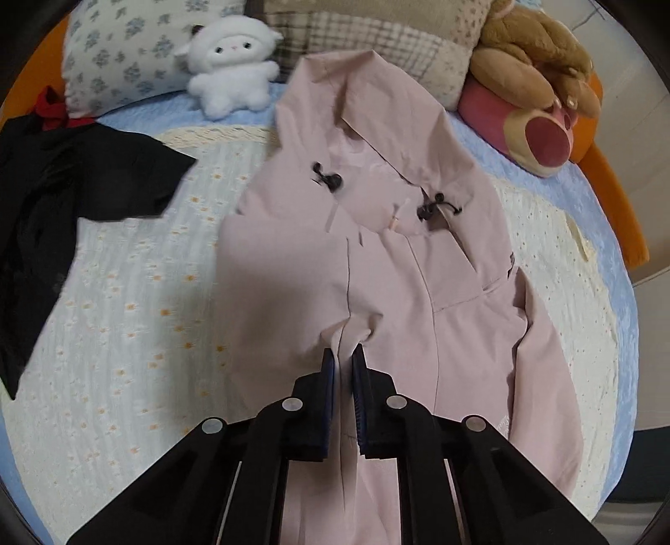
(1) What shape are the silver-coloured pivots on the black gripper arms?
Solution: They are round.
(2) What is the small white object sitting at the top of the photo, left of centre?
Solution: It is a fluffy white stuffed toy.
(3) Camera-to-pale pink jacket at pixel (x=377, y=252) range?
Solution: 20 cm.
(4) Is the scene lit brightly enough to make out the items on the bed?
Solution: Yes, the light is soft and the items on the bed can be seen clearly.
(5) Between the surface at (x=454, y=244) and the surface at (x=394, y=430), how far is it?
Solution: 17 cm.
